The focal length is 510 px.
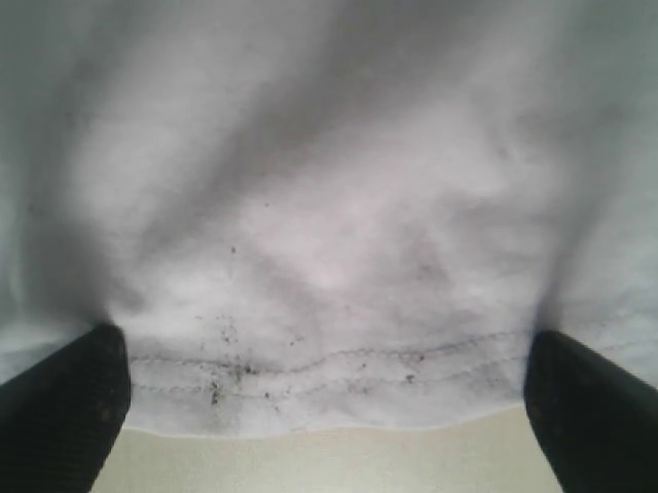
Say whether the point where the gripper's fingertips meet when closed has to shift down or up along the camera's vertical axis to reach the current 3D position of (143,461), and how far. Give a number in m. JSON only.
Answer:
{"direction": "down", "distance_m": 0.025}

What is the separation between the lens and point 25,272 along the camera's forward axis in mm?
107

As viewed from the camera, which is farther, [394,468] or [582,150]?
[394,468]

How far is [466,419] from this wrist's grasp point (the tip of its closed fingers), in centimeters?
3.4

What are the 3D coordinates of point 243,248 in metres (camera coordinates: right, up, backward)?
(-0.018, -0.005, -0.112)

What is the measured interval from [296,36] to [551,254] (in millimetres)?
71

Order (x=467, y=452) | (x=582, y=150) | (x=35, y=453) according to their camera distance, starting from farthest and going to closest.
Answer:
(x=467, y=452) → (x=582, y=150) → (x=35, y=453)

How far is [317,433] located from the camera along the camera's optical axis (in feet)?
0.411

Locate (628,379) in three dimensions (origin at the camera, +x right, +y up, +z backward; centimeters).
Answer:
(5.6, -2.8, -9.4)

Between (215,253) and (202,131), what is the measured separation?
2.6cm

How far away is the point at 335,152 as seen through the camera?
107 millimetres

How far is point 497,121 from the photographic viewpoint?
0.104 metres

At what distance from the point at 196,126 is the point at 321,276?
0.042 m

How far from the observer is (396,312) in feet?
0.385

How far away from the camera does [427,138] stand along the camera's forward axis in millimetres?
105

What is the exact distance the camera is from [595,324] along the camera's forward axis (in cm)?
11.8

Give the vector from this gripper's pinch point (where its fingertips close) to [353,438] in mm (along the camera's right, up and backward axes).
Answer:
(5, -19, -6)

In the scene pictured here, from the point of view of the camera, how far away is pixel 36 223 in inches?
4.13

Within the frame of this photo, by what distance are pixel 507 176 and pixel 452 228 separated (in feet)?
0.052

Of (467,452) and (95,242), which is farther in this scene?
(467,452)

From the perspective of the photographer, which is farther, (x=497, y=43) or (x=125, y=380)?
(x=125, y=380)

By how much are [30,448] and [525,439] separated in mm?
110

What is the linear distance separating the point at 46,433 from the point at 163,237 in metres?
0.042

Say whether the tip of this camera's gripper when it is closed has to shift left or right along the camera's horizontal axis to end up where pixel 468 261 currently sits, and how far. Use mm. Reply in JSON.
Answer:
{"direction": "right", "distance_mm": 30}

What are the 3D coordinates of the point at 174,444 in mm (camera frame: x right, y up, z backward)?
(-37, -54, -125)

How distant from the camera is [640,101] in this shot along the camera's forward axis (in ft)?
0.337

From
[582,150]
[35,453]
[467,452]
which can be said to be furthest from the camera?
[467,452]
